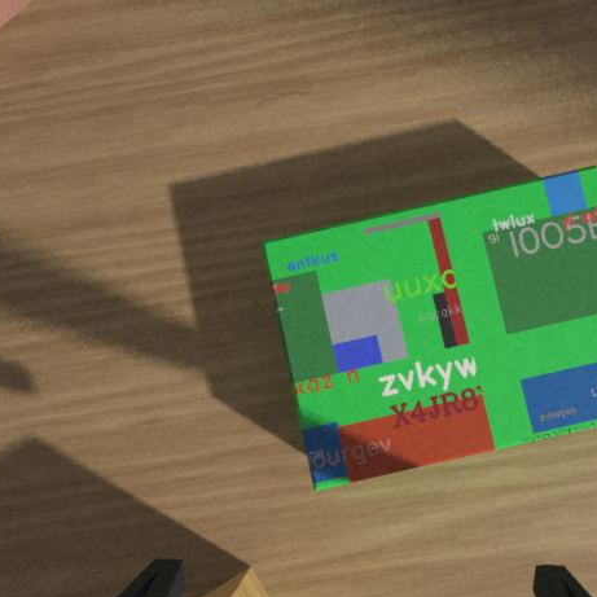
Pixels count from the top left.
Prompt: how far is the hand from the box near (459, 328) at the finger tips
Roughly is fine. Reply in plain English.
Response: From the fingertips, the distance to the box near (459, 328) comes to 5 cm.

Prompt: how far is the hand from pixel (398, 363) at the finger tips
Roughly is fine. Reply in plain English.
Response: From the fingertips, the distance to pixel (398, 363) comes to 4 cm.

Prompt: how far is the hand from pixel (16, 582) at the finger tips
Roughly is fine. Reply in plain English.
Response: From the fingertips, the distance to pixel (16, 582) comes to 9 cm.

Prompt: how far is the hand from pixel (130, 43) at the finger tips
Roughly is fine. Reply in plain English.
Response: From the fingertips, the distance to pixel (130, 43) comes to 14 cm.

